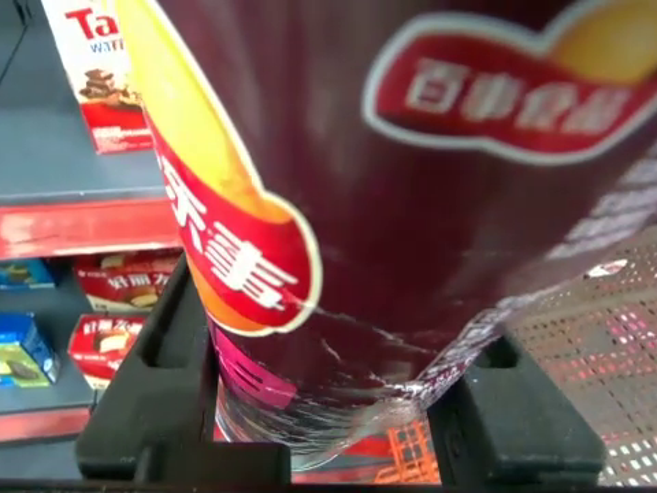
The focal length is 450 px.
Input: distance from the spot at pixel column 114, row 259 to the spot at pixel column 169, row 418? Answer in centimeters. Just the number.
Output: 63.0
Input: Which one is closer up, the spot at pixel column 169, row 418 or the spot at pixel column 125, row 148?
Output: spot at pixel column 169, row 418
Input: what depth is the spot at pixel column 123, row 470 at
Answer in centimeters. Just the number.
Output: 6.5
Input: Measured from the camera, is the spot at pixel column 100, row 237 farther than the spot at pixel column 66, row 266? Return a boolean.
Output: false
